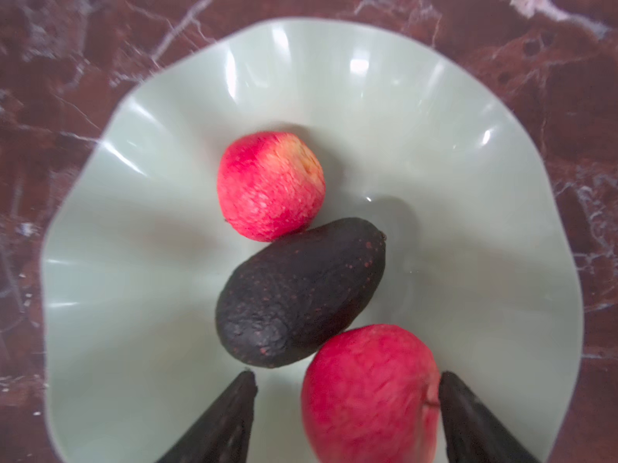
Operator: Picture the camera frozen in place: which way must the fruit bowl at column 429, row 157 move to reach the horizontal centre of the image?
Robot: left
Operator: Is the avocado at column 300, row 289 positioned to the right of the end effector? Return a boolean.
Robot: False
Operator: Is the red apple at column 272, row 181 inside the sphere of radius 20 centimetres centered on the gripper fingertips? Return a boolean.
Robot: True
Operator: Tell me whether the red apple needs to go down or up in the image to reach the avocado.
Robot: down
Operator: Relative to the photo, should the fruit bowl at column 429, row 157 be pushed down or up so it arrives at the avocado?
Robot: down
